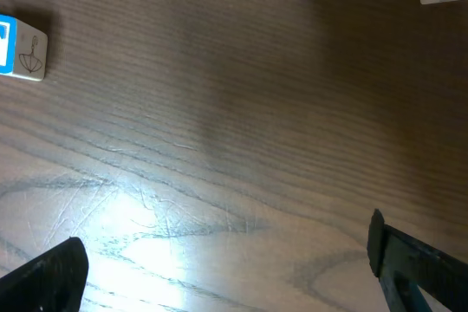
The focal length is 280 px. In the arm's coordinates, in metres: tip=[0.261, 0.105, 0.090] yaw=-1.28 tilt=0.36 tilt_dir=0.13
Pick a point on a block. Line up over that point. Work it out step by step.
Block: pixel (0, 46)
Where the gripper would land: (213, 194)
Offset right in the picture ≈ -0.115 m
Offset up in the picture ≈ 0.087 m
Picture right, in the arm's axes = (cos(yaw), sin(yaw)) = (cos(-1.28), sin(-1.28)) = (0.287, -0.958)
Picture up, in the arm's axes = (-sin(yaw), cos(yaw)) = (0.958, 0.287)
Move = offset right * picture right + offset up * picture up = -0.115 * (0.287, -0.958) + 0.087 * (0.958, 0.287) = (0.050, 0.135) m
Target = tip + move = (0.261, 0.105) + (0.050, 0.135) = (0.311, 0.240) m
Distance to move = sqrt(0.050^2 + 0.135^2) = 0.144 m
Lined up before the move (within 0.02 m)? 0.144 >= 0.02, so no
